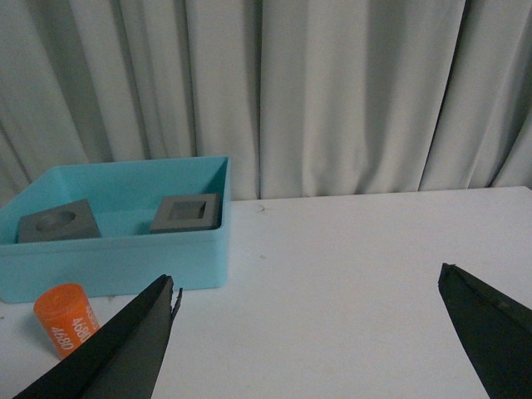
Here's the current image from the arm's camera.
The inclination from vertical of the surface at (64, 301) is 87 deg.
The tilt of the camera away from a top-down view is 59 deg.
